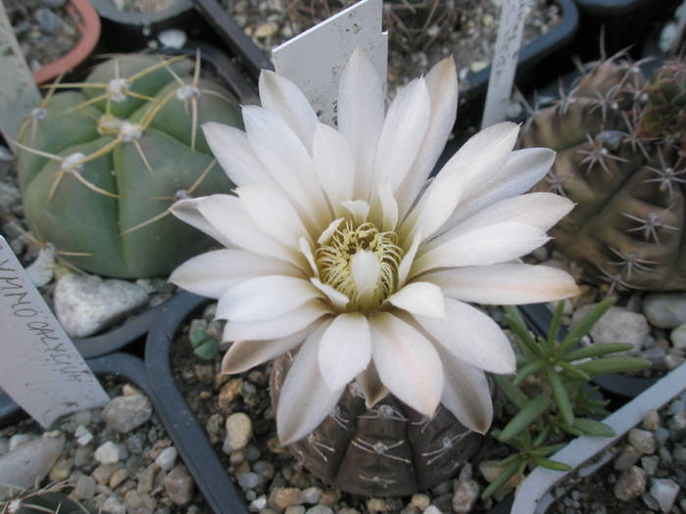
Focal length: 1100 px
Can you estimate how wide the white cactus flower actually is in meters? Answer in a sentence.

The real width of the white cactus flower is roughly 0.062 m.

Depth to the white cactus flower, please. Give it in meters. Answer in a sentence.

The camera is separated from the white cactus flower by 0.176 m.

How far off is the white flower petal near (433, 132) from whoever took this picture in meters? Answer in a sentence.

The photo places the white flower petal near (433, 132) at a depth of 0.173 m.

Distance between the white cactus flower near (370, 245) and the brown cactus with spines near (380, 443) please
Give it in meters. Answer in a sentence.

The Euclidean distance from the white cactus flower near (370, 245) to the brown cactus with spines near (380, 443) measures 0.039 m.

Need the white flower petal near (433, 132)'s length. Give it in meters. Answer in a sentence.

The estimated length of the white flower petal near (433, 132) is 0.027 m.

